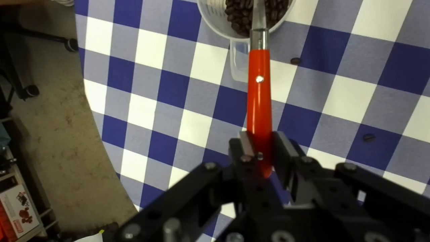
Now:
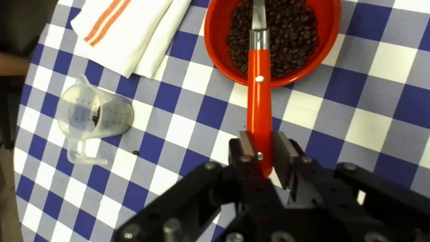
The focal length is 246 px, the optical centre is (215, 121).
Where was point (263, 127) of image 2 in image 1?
moved
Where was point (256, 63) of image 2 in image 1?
moved
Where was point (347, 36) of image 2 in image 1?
out of view
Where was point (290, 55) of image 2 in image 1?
out of view
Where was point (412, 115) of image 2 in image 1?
out of view
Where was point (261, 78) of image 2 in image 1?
moved
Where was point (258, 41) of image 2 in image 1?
moved
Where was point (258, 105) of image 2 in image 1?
moved
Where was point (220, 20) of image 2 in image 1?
out of view
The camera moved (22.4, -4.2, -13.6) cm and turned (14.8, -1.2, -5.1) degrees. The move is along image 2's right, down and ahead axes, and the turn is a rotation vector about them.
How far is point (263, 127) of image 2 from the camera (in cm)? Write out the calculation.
Same point in image 1: it moved, so can't triangulate
Depth ~ 16.9 cm
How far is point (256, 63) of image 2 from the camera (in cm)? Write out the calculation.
Same point in image 1: it moved, so can't triangulate
Depth ~ 17.5 cm
